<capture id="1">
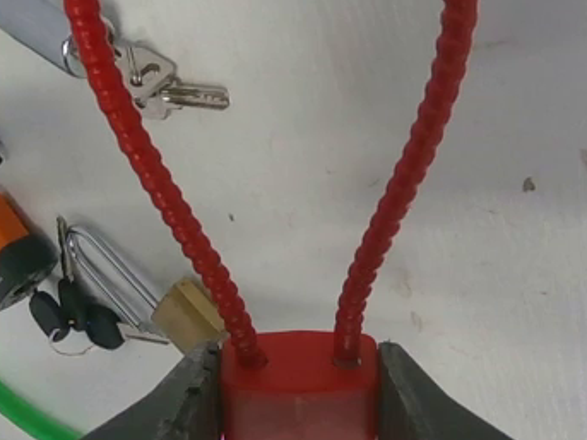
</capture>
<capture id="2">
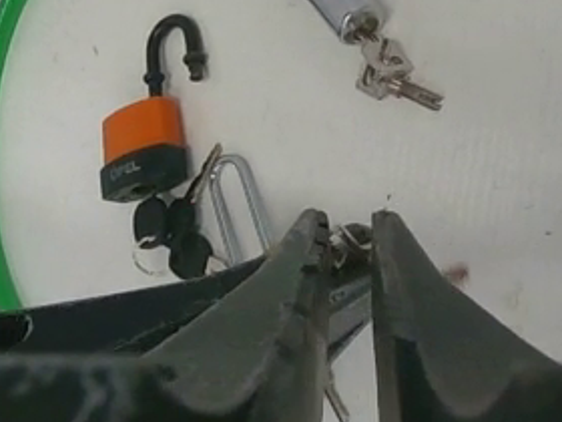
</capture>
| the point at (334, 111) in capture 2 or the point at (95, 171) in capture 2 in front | The point at (334, 111) in capture 2 |
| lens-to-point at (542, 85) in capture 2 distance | 0.275 m |
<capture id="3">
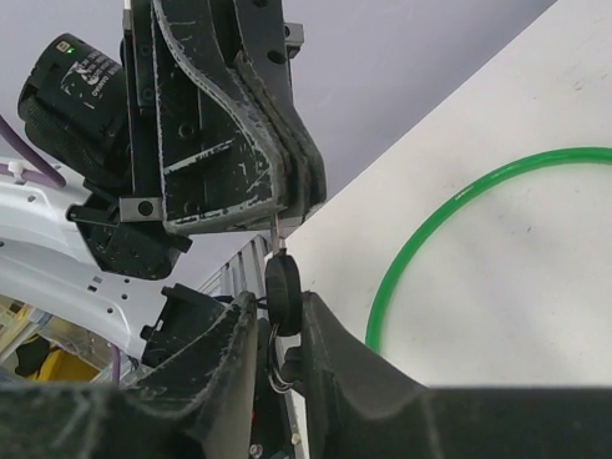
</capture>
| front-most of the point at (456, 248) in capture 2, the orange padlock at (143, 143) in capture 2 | The point at (456, 248) in capture 2 |
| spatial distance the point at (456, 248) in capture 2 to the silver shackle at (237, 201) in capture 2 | 0.112 m |
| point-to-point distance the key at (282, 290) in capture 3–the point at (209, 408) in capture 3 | 0.080 m |
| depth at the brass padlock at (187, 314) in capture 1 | 0.252 m |
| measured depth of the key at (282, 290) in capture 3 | 0.141 m |
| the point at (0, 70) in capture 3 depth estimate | 0.602 m |
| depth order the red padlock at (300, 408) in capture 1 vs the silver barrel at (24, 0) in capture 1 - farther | The silver barrel |
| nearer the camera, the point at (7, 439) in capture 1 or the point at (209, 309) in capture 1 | The point at (209, 309) in capture 1 |
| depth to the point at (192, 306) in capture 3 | 0.460 m |
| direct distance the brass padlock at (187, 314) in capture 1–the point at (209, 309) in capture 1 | 0.009 m |
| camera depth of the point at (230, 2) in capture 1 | 0.194 m |
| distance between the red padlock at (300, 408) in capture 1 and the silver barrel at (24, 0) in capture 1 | 0.157 m |
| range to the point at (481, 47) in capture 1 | 0.161 m |
